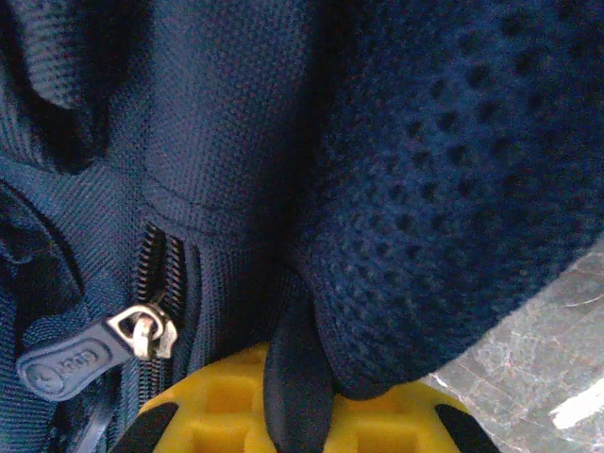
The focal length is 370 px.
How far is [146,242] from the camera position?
3.15 inches

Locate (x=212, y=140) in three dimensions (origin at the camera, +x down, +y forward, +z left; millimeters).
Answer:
(-14, 60, 15)

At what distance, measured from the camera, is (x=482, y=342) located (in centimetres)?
11.0

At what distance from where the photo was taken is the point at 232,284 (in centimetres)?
7.5

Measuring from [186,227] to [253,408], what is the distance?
3.4 cm

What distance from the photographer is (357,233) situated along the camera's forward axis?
0.186 ft

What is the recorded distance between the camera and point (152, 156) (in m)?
0.07

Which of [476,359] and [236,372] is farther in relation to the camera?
[476,359]

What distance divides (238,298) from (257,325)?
0.01 meters

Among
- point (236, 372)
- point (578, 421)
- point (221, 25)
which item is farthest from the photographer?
point (578, 421)

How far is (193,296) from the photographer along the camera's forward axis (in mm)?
78

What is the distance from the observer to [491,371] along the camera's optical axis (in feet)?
0.36

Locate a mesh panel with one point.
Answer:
(453, 189)

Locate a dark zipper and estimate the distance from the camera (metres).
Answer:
(151, 274), 0.082 metres

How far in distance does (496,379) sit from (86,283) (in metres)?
0.12

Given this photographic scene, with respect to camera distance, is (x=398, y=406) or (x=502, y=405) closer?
(x=398, y=406)

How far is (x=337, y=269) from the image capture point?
60mm

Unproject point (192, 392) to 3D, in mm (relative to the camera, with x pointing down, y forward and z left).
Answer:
(30, 66, 20)
